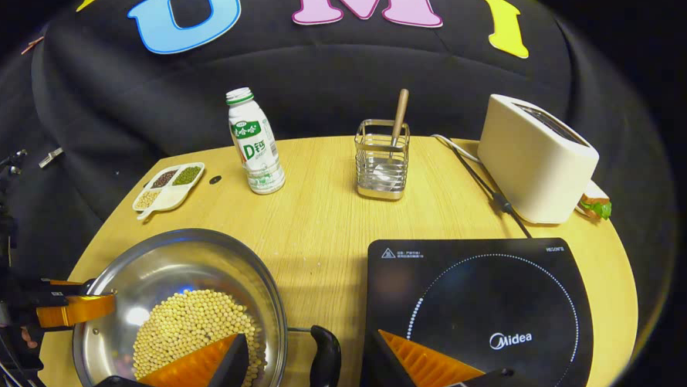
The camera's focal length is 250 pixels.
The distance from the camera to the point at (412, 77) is 57.5 centimeters.
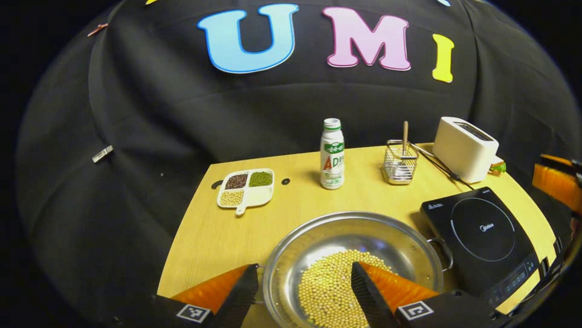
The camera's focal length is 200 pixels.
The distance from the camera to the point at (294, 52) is 53.4 centimeters.
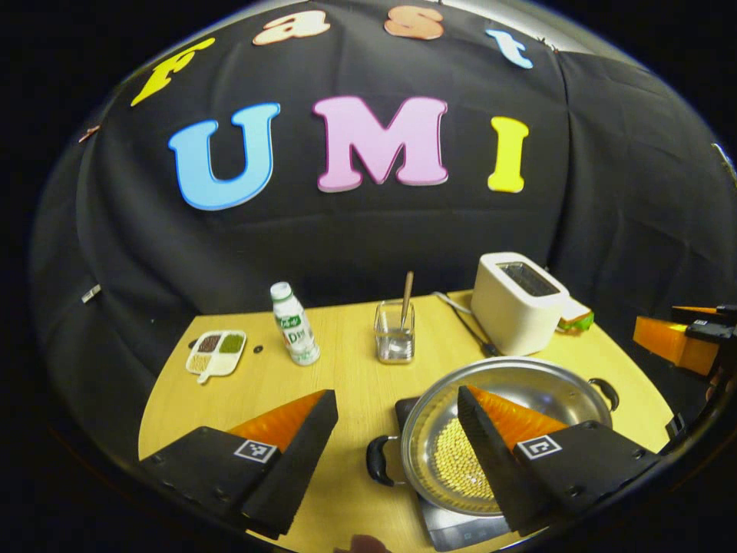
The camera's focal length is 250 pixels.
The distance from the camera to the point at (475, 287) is 54.3 centimeters.
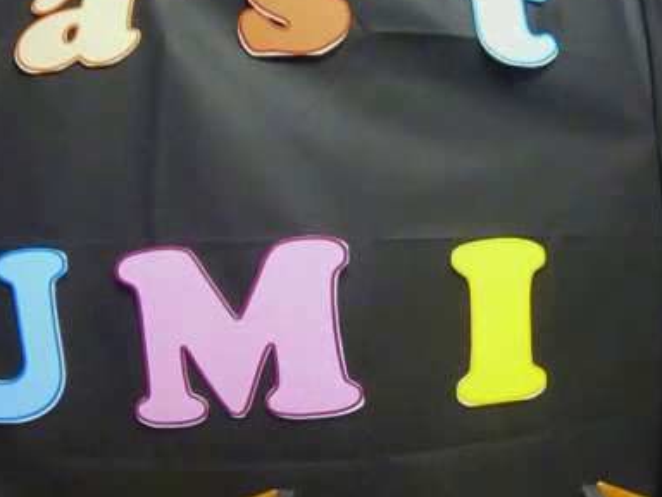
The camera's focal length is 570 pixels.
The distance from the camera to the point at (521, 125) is 94.5 centimeters.
